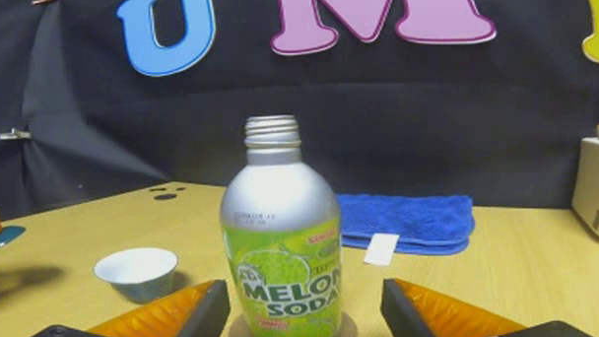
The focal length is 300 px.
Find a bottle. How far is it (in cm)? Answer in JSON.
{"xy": [282, 212], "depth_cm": 13.1}
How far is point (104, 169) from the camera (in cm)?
67.9
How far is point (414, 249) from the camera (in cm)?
32.4
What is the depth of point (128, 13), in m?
0.47
